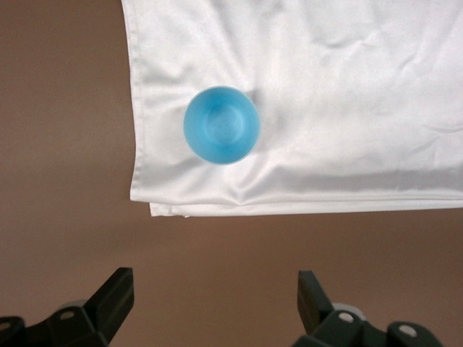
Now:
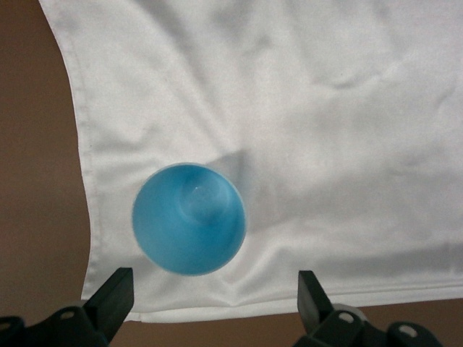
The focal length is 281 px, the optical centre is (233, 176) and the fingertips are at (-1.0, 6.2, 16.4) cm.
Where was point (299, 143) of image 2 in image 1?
[297, 88]
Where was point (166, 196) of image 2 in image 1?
[198, 118]
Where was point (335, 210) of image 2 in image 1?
[320, 140]
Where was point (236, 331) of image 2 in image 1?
[240, 226]
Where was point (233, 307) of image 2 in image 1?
[240, 206]
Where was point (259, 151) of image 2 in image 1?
[267, 91]
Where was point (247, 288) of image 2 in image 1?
[251, 193]
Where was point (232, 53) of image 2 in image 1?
[254, 13]
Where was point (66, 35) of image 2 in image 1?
out of view
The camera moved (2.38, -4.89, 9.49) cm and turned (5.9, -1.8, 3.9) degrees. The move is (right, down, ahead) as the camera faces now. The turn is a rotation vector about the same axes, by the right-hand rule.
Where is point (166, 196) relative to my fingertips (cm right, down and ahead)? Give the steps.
Same point in image 1: (198, 118)
Lens distortion: small
With the camera's turn undone = (198, 118) rotated by (-5.9, 1.8, -3.9) degrees = (205, 150)
Parallax in y = 150 - 196 = -46 px
Pixels from centre = 150 - 176 = -26 px
Depth = (focal length * move down - pixels from centre * move ahead) / parallax = (281 * (-4.89) - (-26) * 9.49) / (-46) = (-1374.09 - (-246.74)) / (-46) = -1127.35 / (-46) = 24.5 cm
Right of the camera = (x - centre x) * depth / focal length = (166 - 233) * 24.5 / 281 = -5.8 cm
Down from the camera = (y - centre y) * depth / focal length = (196 - 176) * 24.5 / 281 = 1.7 cm
From the fingertips = (right, down, depth) - fingertips = (-5.8, 1.7, 24.5) - (-1.0, 6.2, 16.4) = (-4.8, -4.5, 8.1) cm
Between the fingers? no
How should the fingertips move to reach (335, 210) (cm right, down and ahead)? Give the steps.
Same point in image 1: (320, 140)
Lens distortion: small
With the camera's turn undone = (320, 140) rotated by (-5.9, 1.8, -3.9) degrees = (327, 163)
Parallax in y = 163 - 210 = -47 px
Pixels from centre = 163 - 176 = -13 px
Depth = (focal length * move down - pixels from centre * move ahead) / parallax = (281 * (-4.89) - (-13) * 9.49) / (-47) = (-1374.09 - (-123.37)) / (-47) = -1250.72 / (-47) = 26.6 cm
Right of the camera = (x - centre x) * depth / focal length = (335 - 233) * 26.6 / 281 = 9.7 cm
Down from the camera = (y - centre y) * depth / focal length = (210 - 176) * 26.6 / 281 = 3.2 cm
From the fingertips = (right, down, depth) - fingertips = (9.7, 3.2, 26.6) - (-1.0, 6.2, 16.4) = (10.7, -3.0, 10.2) cm
Between the fingers? no
